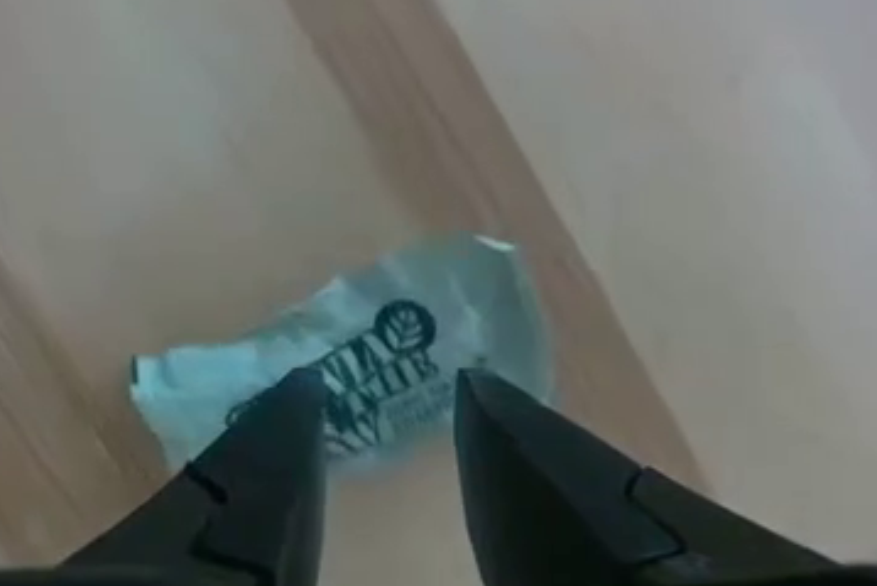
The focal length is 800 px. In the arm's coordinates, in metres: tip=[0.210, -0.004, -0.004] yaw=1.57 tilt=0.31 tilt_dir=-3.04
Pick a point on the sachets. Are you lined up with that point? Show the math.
Sachets: pixel (361, 369)
Where the gripper would land: (407, 404)
Error right in the picture ≈ -0.006 m
Error up in the picture ≈ 0.005 m
Picture right, in the arm's axes = (cos(yaw), sin(yaw)) = (cos(1.57), sin(1.57)) = (0.001, 1.000)
Picture up, in the arm's axes = (-sin(yaw), cos(yaw)) = (-1.000, 0.001)
Move = error right × picture right + error up × picture up = -0.006 × (0.001, 1.000) + 0.005 × (-1.000, 0.001) = (-0.005, -0.006) m
Target = tip + move = (0.210, -0.004) + (-0.005, -0.006) = (0.205, -0.010) m
Length of the move = √((-0.005)² + (-0.006)²) = 0.008 m
Lined up (within 0.02 m)? 0.008 < 0.02, so yes
